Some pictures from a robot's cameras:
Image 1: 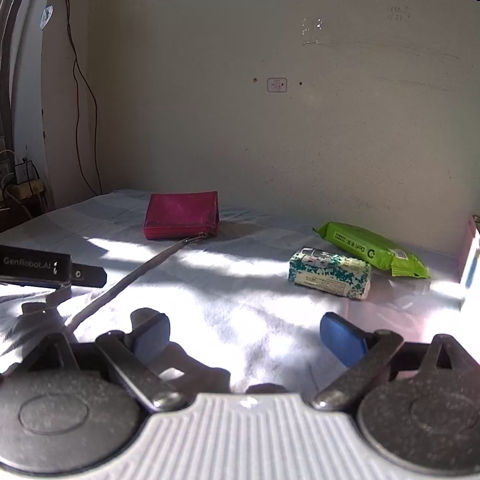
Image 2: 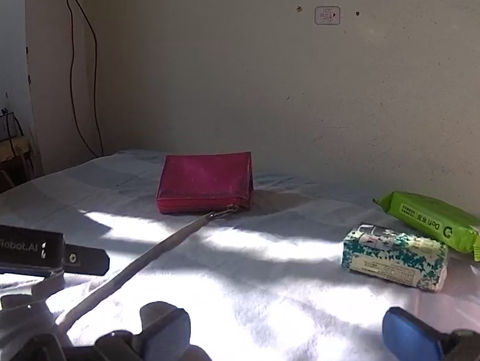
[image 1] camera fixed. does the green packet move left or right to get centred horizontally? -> left
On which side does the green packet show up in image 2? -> right
